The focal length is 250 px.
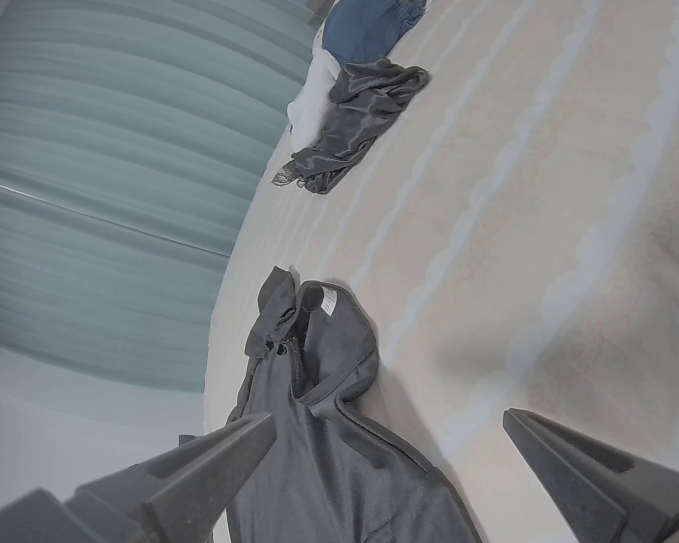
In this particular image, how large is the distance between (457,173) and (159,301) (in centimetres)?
217.2

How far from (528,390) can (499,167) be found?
5.14 inches

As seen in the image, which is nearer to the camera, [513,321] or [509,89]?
[513,321]

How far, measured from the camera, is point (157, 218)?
146.5 centimetres

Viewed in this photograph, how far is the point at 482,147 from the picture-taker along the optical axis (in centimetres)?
14.8

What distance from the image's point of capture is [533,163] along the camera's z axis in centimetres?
11.2

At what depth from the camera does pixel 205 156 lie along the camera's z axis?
1383 millimetres

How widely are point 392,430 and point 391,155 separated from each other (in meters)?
0.248

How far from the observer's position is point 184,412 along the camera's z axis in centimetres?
211.7

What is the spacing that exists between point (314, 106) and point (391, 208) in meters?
0.232

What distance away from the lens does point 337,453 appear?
18.4 cm

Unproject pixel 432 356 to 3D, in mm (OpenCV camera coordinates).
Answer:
(55, 51, 140)

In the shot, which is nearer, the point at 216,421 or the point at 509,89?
the point at 509,89

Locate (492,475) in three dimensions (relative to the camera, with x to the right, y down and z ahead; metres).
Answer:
(0.071, 0.098, 0.084)

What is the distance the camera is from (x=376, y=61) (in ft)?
0.773

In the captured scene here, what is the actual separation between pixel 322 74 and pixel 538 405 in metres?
0.438

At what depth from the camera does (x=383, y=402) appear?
0.162 m

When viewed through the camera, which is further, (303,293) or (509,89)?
(303,293)

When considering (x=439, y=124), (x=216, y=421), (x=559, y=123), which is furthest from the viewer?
(x=216, y=421)

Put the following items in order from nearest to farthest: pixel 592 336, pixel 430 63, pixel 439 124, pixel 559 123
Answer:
1. pixel 592 336
2. pixel 559 123
3. pixel 439 124
4. pixel 430 63

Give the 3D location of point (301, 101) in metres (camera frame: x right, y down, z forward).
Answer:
(-0.065, -0.257, 0.349)

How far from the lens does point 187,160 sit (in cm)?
135.7

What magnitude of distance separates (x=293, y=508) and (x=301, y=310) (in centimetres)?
22.6
